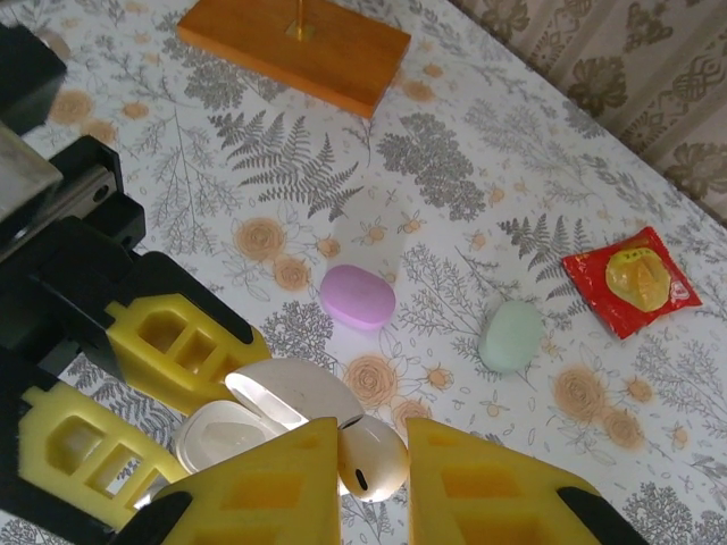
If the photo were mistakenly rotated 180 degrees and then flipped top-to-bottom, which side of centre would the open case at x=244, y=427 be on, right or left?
right
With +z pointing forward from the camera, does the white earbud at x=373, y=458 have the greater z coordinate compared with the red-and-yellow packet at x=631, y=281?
no
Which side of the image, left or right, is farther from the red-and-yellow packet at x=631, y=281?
left
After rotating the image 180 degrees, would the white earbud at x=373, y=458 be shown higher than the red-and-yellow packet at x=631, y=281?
yes
